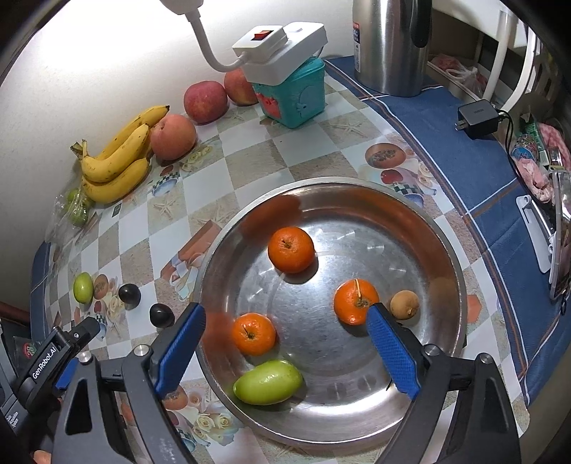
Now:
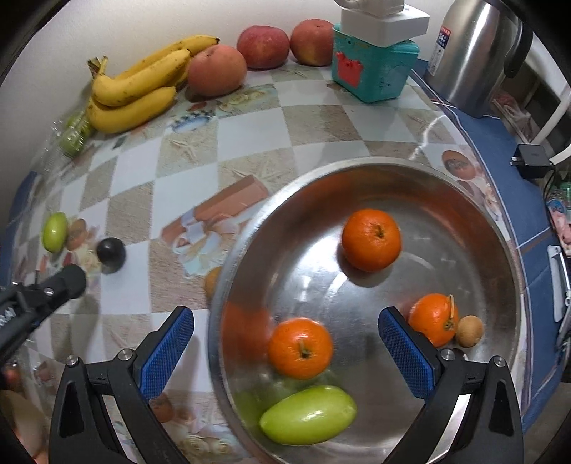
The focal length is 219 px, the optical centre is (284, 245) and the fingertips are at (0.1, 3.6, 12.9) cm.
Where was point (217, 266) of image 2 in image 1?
[193, 290]
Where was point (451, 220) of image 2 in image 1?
[372, 212]
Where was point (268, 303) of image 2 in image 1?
[230, 308]
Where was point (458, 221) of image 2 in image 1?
[378, 212]
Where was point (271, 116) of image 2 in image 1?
[217, 167]
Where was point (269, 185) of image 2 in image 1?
[222, 225]
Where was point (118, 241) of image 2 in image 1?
[133, 285]
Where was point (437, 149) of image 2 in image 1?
[361, 149]
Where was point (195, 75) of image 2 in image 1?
[156, 147]
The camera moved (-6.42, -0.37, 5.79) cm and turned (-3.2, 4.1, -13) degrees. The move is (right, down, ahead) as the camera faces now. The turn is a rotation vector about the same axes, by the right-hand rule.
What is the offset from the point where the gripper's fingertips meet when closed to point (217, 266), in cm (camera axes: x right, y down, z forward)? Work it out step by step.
Match in image 1: (193, 290)
Lens distortion: too large to triangulate
Depth: about 15.2 cm
Right of the camera: about -4.8 cm
Down from the camera: about 1.5 cm
Offset = (right, down, depth) - fingertips = (-4.8, 1.5, 15.2) - (0.1, 3.6, 12.9) = (-4.9, -2.1, 2.3) cm
Would the fingertips close on that exact spot? no
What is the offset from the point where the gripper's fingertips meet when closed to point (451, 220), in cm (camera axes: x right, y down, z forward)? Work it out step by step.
Match in image 1: (372, 212)
Lens distortion: too large to triangulate
Depth: about 13.9 cm
Right of the camera: about 13.6 cm
Down from the camera: about -2.1 cm
Offset = (right, down, depth) - fingertips = (13.6, -2.1, 13.9) - (0.1, 3.6, 12.9) = (13.5, -5.7, 1.0) cm
Would the fingertips close on that exact spot? no
